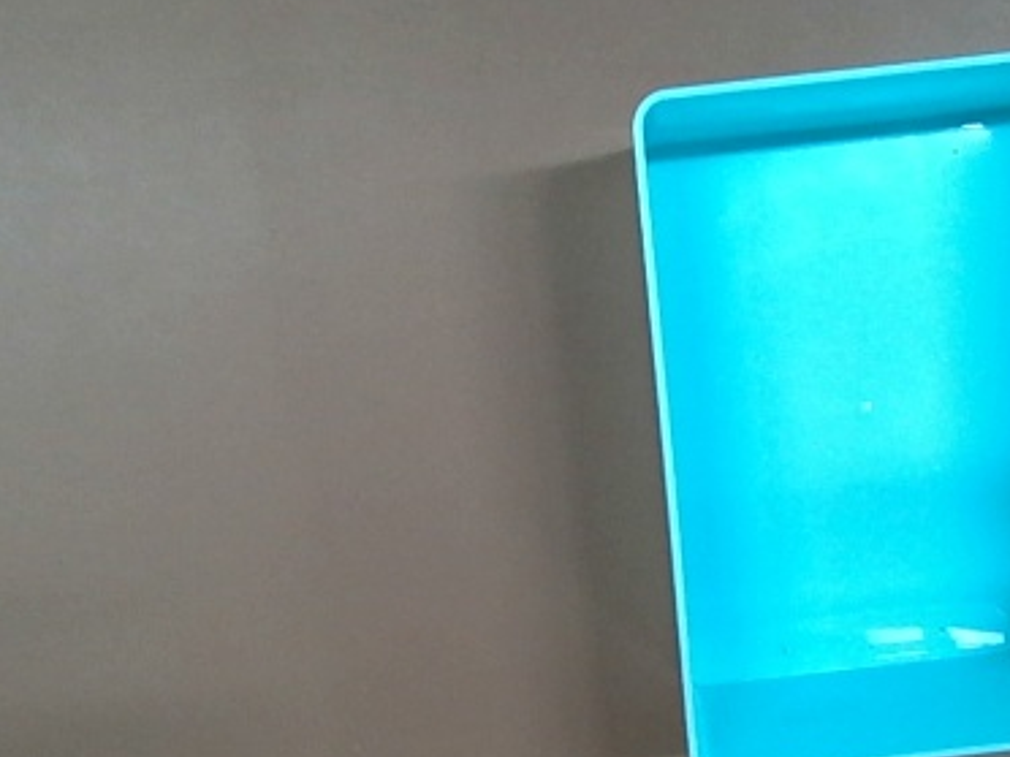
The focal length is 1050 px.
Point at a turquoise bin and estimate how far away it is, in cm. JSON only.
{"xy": [921, 264], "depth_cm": 55.9}
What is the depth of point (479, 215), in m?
0.551
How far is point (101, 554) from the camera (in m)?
0.584
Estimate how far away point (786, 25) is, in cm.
53.4
